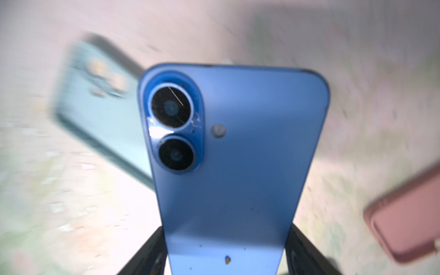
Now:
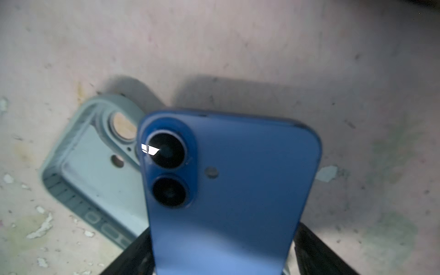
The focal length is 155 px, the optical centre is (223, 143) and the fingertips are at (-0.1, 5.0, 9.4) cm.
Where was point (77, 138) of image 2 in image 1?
[73, 81]
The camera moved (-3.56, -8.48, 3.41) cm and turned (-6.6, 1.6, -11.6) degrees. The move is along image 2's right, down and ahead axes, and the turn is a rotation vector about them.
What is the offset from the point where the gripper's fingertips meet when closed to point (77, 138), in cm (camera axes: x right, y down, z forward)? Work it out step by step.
Same point in image 1: (73, 81)
Lens distortion: small
Corrected for the turn = (73, 81) rotated by (6.6, -1.6, 11.6) degrees = (73, 24)
Parallax in y = 24 - 138 = -114 px
Pixels from centre = 24 - 143 = -119 px
Depth = (focal length · move down - pixels from centre · move ahead) / parallax = (155 · (-8.48) - (-119) · 3.41) / (-114) = (-1314.4 - (-405.79)) / (-114) = -908.61 / (-114) = 8.0 cm
Right of the camera = (x - centre x) · depth / focal length = (77 - 223) · 8.0 / 155 = -7.5 cm
Down from the camera = (y - centre y) · depth / focal length = (138 - 143) · 8.0 / 155 = -0.3 cm
From the fingertips = (right, down, depth) - fingertips = (-7.5, -0.3, 8.0) - (-0.1, 5.0, 9.4) = (-7.4, -5.3, -1.4) cm
Would the fingertips close on that exact spot? no
